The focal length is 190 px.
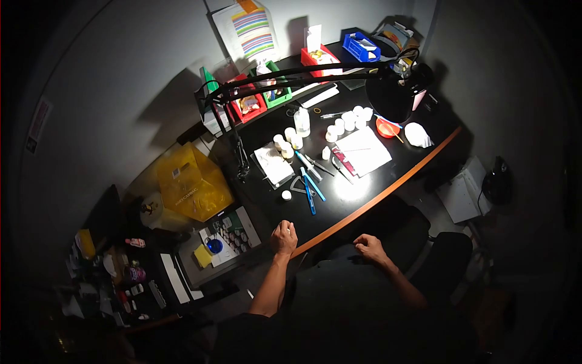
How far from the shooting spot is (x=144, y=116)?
20.76 inches

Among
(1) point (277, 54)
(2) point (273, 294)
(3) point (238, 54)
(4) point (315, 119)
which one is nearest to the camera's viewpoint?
(2) point (273, 294)

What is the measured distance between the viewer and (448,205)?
1131 millimetres

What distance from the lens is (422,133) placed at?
669 mm

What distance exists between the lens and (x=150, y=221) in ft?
2.141

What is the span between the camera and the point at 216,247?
2.735 feet

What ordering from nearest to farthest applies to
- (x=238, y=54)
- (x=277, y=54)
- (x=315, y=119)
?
(x=238, y=54), (x=277, y=54), (x=315, y=119)

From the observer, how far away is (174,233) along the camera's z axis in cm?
78.9

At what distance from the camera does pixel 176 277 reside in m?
0.773

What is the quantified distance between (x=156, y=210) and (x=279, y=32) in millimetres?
913

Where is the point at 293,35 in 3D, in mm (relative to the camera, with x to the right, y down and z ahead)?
(8, -642, 584)

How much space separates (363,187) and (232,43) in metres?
0.729

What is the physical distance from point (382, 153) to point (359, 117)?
0.612ft

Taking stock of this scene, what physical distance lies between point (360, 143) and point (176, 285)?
1.110 m

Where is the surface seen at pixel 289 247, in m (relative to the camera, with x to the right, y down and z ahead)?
(-0.006, 0.198, 0.603)

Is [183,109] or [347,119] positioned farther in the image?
[347,119]

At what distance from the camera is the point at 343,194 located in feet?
2.213

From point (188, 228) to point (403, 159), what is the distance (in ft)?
3.559

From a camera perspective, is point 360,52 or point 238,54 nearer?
point 238,54

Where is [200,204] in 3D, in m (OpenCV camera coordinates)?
(-0.465, 0.081, 0.873)

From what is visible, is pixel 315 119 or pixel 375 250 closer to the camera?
pixel 375 250

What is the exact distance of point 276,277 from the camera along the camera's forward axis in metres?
0.517

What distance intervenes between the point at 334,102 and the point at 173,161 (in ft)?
2.579
